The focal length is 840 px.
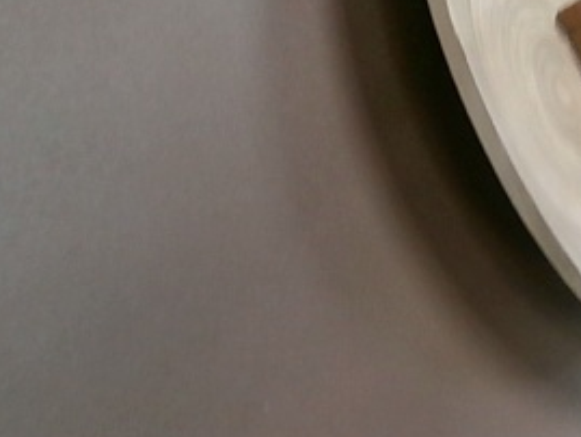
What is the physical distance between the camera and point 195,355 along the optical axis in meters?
0.23

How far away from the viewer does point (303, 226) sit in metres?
0.28

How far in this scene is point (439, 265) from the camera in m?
0.32

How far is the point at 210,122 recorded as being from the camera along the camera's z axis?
265mm

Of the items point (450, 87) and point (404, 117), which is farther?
point (450, 87)

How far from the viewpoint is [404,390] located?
282mm

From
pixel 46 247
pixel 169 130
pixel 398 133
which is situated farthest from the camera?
pixel 398 133

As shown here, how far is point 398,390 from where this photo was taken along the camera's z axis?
27.9 centimetres

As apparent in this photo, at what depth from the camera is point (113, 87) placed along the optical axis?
9.65 inches

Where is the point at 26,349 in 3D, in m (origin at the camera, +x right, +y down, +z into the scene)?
(-0.058, 0.030, 0.201)

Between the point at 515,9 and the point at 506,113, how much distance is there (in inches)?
3.17

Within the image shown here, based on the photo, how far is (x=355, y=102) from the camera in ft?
1.04

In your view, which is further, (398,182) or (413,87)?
(413,87)

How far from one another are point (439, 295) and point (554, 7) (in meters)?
0.21

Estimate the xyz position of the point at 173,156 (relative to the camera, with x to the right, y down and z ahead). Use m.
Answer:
(-0.032, -0.017, 0.250)

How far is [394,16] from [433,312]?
0.427 feet

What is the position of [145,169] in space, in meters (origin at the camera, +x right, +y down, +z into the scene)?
(-0.038, -0.013, 0.242)

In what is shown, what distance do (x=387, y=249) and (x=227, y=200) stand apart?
2.76 inches

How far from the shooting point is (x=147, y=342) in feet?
0.73

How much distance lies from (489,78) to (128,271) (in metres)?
0.19

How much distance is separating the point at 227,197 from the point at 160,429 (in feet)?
0.24

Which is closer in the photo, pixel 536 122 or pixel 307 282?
pixel 307 282

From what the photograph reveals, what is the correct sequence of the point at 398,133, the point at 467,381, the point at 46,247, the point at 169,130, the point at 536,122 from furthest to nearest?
the point at 536,122
the point at 398,133
the point at 467,381
the point at 169,130
the point at 46,247
